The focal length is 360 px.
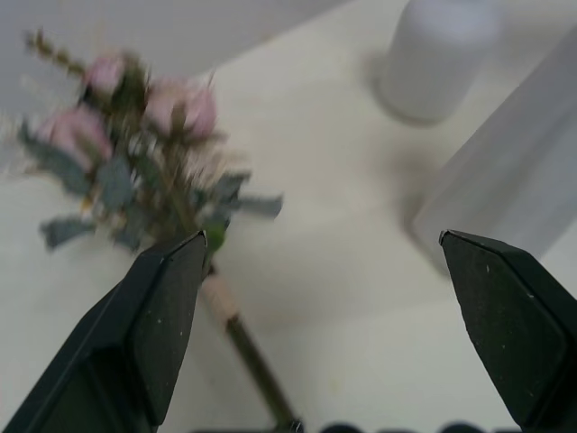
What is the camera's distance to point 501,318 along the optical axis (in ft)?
0.243

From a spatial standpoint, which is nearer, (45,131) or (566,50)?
(566,50)

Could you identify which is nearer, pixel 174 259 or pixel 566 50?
pixel 174 259

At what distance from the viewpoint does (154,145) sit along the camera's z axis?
20.2 cm

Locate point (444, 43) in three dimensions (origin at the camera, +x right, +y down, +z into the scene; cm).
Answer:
(10.7, -12.1, 24.2)

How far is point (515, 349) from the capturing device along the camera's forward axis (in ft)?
0.229

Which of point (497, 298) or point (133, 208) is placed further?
point (133, 208)

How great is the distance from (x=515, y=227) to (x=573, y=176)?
0.037m

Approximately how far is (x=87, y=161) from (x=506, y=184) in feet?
0.686

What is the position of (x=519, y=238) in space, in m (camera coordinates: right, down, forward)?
(0.120, 0.011, 0.183)

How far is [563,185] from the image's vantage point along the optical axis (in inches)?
6.09

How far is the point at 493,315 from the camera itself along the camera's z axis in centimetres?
7.7

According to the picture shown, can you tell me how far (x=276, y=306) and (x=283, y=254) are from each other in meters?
0.032

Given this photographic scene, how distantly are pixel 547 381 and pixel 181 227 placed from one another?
169 mm

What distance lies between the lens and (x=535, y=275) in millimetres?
70

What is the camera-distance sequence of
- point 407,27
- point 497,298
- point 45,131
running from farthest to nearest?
point 407,27, point 45,131, point 497,298

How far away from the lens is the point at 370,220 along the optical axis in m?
0.236

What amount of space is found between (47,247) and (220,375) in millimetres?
128

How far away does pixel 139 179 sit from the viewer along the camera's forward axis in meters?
0.186

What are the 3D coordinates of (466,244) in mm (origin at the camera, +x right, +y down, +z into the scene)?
(45, 7, 89)

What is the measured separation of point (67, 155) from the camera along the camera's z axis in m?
0.181

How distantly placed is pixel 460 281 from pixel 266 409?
0.126 meters

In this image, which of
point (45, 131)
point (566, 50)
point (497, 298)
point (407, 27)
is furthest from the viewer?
point (407, 27)
